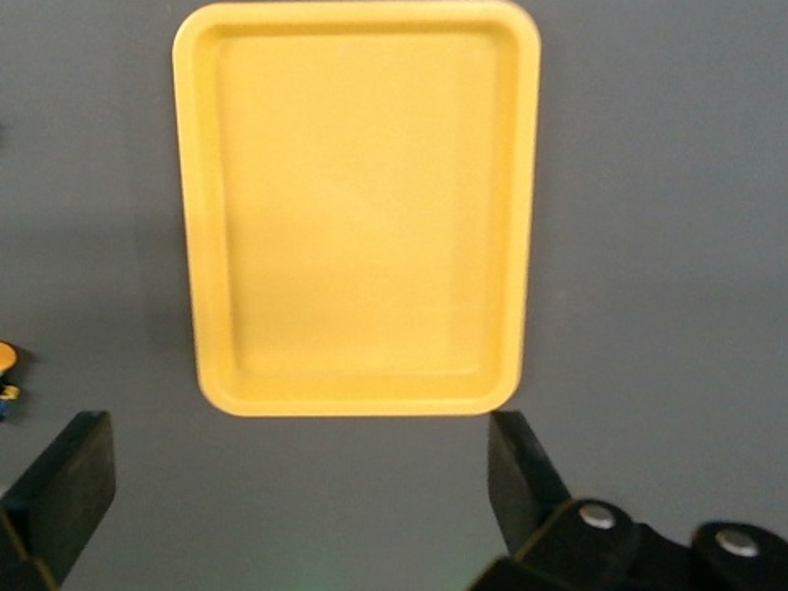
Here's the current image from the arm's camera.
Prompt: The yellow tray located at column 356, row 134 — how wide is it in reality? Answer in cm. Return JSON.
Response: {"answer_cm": 27}

